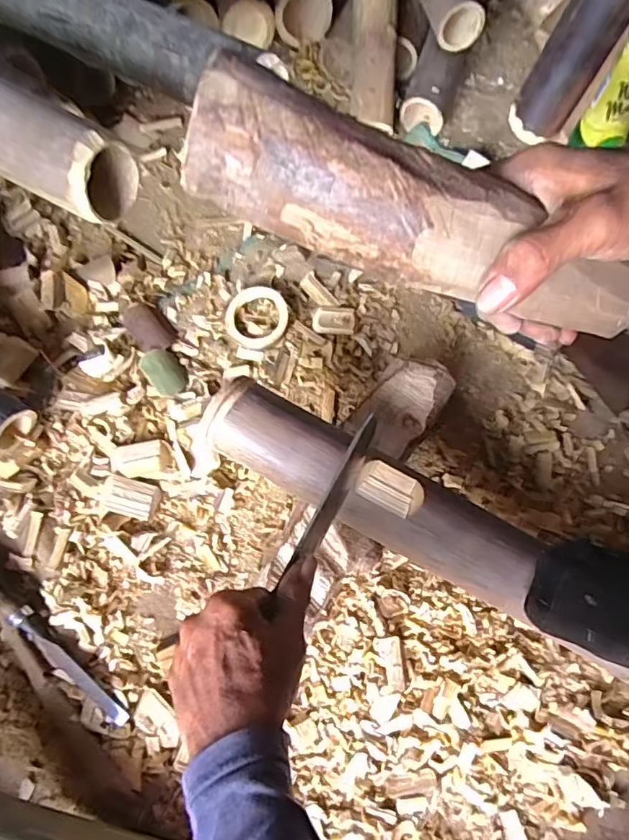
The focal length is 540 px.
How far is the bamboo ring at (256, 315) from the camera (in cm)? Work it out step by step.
Edge pixels: (255, 285), (255, 353)
Real size ≈ 7.7 cm
Size in pixels = 353 − 285 = 68 px
Depth = focal length × real size ÷ size in pixels = 540 × 7.7 ÷ 68 = 61.1 cm
